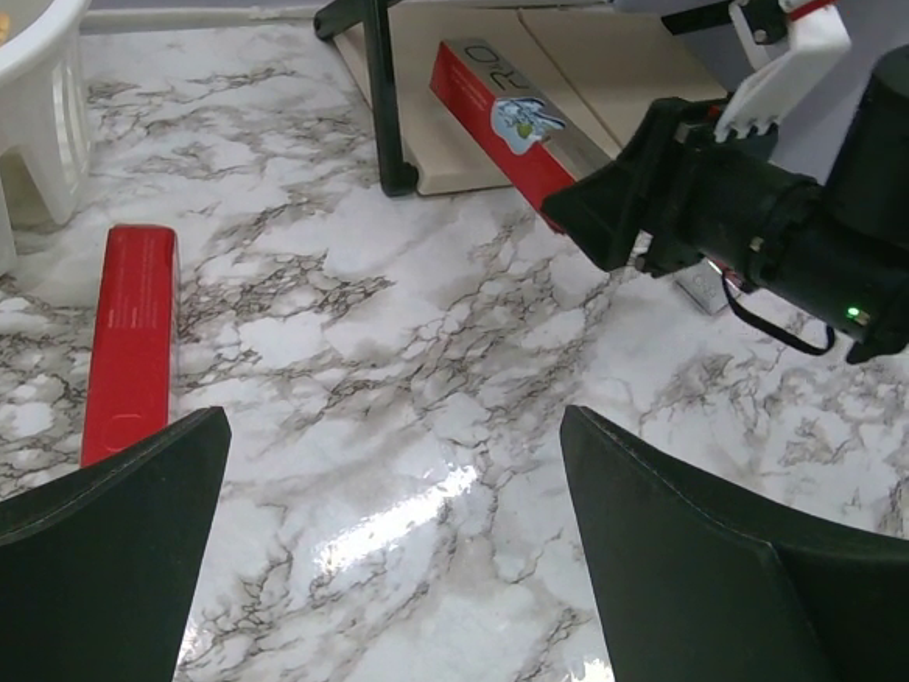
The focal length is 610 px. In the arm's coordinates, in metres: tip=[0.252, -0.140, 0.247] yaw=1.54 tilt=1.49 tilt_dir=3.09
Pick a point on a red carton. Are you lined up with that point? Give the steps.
Red carton: at (133, 372)
Going straight down, the gripper lands at: (293, 609)
Error right in the picture ≈ -0.103 m
Error up in the picture ≈ 0.104 m
Picture right, in the arm's axes = (cos(yaw), sin(yaw)) = (cos(1.54), sin(1.54)) = (0.031, 1.000)
Picture up, in the arm's axes = (-sin(yaw), cos(yaw)) = (-1.000, 0.031)
Move = error right × picture right + error up × picture up = -0.103 × (0.031, 1.000) + 0.104 × (-1.000, 0.031) = (-0.107, -0.100) m
Target = tip + move = (0.252, -0.140) + (-0.107, -0.100) = (0.145, -0.240) m
Distance to move = √((-0.107)² + (-0.100)²) = 0.146 m
Lined up (within 0.02 m)? 0.146 ≥ 0.02, so no
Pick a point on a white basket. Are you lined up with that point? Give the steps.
White basket: at (14, 101)
Going straight down, the gripper lands at: (293, 609)
Error right in the picture ≈ -0.175 m
Error up in the picture ≈ 0.199 m
Picture right, in the arm's axes = (cos(yaw), sin(yaw)) = (cos(1.54), sin(1.54)) = (0.031, 1.000)
Picture up, in the arm's axes = (-sin(yaw), cos(yaw)) = (-1.000, 0.031)
Move = error right × picture right + error up × picture up = -0.175 × (0.031, 1.000) + 0.199 × (-1.000, 0.031) = (-0.204, -0.169) m
Target = tip + move = (0.252, -0.140) + (-0.204, -0.169) = (0.048, -0.309) m
Distance to move = √((-0.204)² + (-0.169)²) = 0.265 m
Lined up (within 0.02 m)? 0.265 ≥ 0.02, so no
